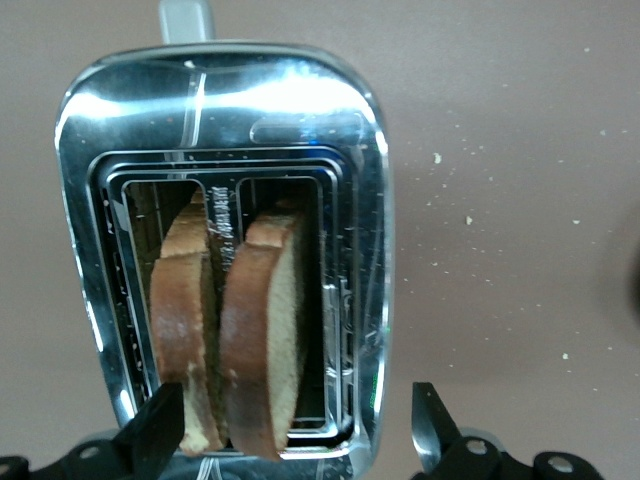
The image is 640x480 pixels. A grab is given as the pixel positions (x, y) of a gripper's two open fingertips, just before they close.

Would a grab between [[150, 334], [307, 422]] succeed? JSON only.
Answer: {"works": true}

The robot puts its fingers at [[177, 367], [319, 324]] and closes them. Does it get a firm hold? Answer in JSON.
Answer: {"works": true}

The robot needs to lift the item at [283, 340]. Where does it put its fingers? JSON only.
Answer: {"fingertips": [[146, 303], [314, 398]]}

